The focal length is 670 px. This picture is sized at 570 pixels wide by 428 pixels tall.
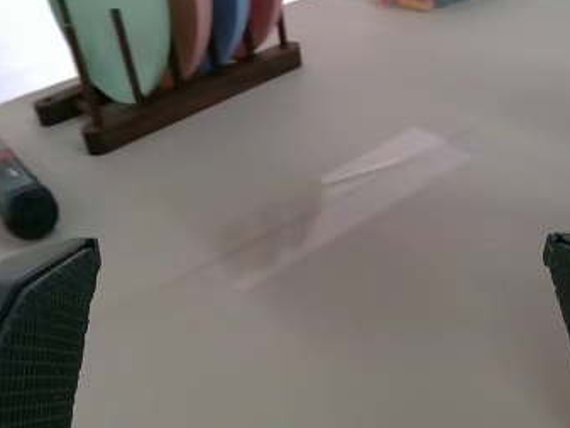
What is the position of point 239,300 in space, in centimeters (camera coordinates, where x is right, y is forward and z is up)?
(-2.3, 33.6, -4.3)

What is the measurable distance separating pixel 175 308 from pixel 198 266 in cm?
3.6

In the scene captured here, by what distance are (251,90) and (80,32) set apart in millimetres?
153

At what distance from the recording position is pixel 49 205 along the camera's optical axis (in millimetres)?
412

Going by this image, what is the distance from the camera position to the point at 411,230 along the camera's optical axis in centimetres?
35.9

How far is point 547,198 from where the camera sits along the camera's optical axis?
1.177 ft

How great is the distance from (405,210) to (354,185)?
0.04m

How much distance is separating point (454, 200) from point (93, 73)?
33.4 cm

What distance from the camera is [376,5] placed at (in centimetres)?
73.9

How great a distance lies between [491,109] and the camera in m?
0.47

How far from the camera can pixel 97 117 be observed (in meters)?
0.51

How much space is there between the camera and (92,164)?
0.51m

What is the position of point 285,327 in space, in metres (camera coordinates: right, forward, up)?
(0.000, 0.311, -0.053)

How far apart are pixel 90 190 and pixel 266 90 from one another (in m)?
0.18

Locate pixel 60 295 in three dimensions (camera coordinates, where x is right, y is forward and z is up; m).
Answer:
(-0.029, 0.085, -0.011)

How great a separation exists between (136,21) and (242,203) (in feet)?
0.60

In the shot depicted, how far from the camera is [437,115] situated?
1.553ft

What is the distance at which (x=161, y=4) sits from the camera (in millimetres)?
492
